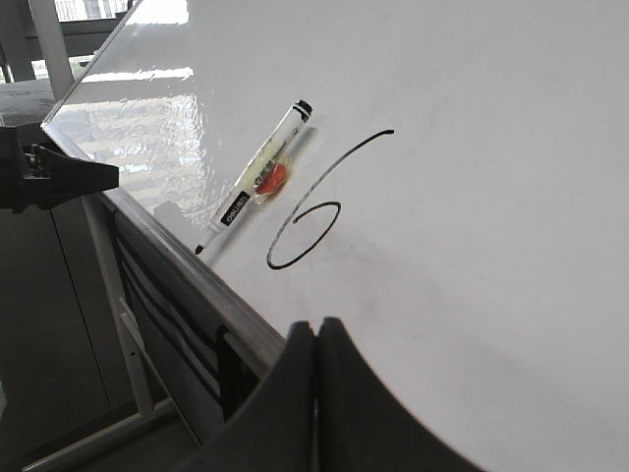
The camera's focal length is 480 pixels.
Compared with pixel (550, 381), pixel (454, 137) is farther from the lens by 9.2 centimeters.
The distance between the lens and pixel (409, 86) is 34.0 centimeters.
From the look of it, pixel (536, 352) is 21.0 centimeters from the camera.
Weighing pixel (59, 244) against pixel (188, 56) for camera distance, the nearer is pixel (188, 56).
